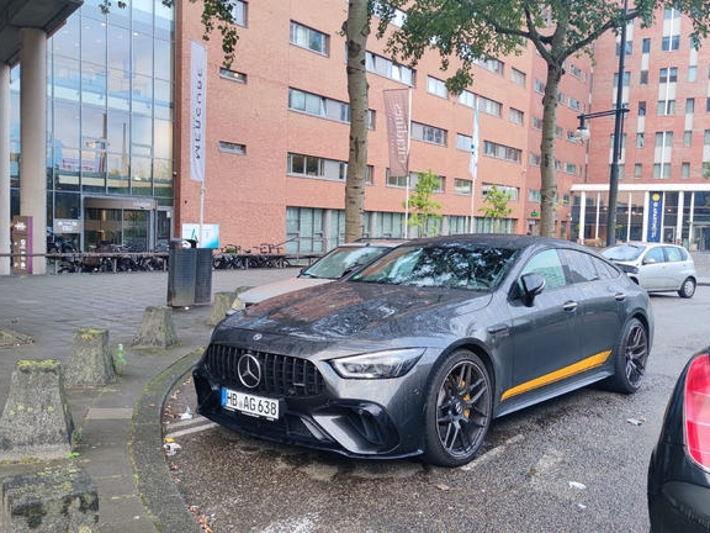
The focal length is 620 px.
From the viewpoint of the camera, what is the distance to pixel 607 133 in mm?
63730

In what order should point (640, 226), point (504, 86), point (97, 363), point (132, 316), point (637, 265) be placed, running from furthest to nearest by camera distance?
point (640, 226) → point (504, 86) → point (637, 265) → point (132, 316) → point (97, 363)

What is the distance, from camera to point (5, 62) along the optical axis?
69.7 ft

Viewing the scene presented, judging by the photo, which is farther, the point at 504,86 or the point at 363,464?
the point at 504,86

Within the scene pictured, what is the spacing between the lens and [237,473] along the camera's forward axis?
403 centimetres

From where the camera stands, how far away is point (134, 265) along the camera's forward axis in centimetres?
2195

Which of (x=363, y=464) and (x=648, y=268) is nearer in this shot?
(x=363, y=464)

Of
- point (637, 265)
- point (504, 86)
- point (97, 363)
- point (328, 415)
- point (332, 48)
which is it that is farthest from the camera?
point (504, 86)

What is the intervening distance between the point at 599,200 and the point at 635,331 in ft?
199

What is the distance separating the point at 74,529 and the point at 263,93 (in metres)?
28.9

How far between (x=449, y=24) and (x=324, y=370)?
607 inches

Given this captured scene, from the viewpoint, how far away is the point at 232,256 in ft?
80.0

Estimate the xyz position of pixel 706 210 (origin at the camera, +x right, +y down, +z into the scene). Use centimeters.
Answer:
(3484, -555, 6092)

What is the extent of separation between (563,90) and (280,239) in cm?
3874

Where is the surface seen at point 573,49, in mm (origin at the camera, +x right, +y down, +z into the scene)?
(6045, -5976, 17066)

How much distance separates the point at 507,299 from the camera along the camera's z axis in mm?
4699

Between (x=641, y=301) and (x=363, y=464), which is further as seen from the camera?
(x=641, y=301)

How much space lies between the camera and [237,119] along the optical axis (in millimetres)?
28633

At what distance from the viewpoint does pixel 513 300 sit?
4737 mm

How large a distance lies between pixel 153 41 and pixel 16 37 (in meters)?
7.82

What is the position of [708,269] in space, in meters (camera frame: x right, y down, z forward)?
(18.70, 0.16, 32.58)

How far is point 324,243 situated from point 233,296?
2523 cm

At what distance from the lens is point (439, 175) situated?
139 ft
